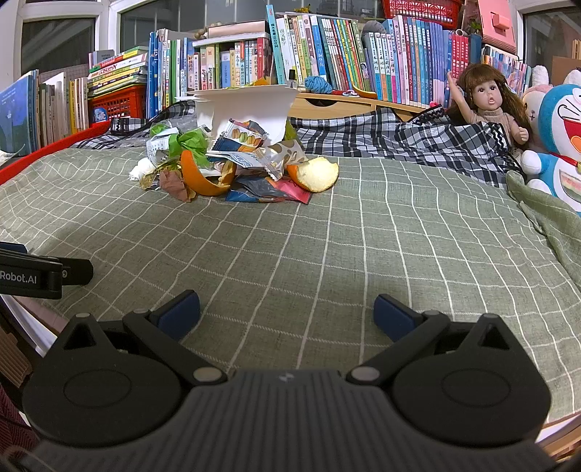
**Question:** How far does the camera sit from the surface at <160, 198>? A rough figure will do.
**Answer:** About 0.27 metres.

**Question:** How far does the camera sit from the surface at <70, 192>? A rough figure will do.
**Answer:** About 0.29 metres.

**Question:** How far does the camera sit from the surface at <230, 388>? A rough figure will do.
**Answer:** About 0.05 metres.

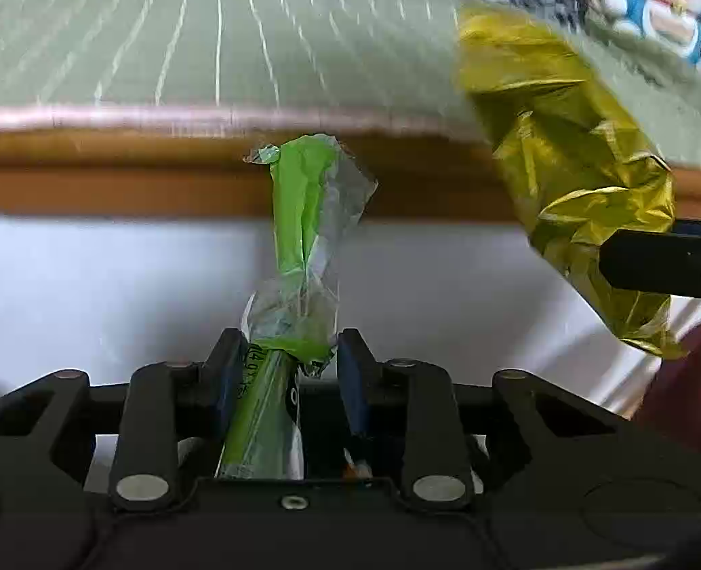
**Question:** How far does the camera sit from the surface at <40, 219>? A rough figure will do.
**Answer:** About 0.28 metres.

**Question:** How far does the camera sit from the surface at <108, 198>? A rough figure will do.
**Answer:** About 0.26 metres.

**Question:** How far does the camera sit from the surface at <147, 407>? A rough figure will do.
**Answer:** About 0.08 metres.

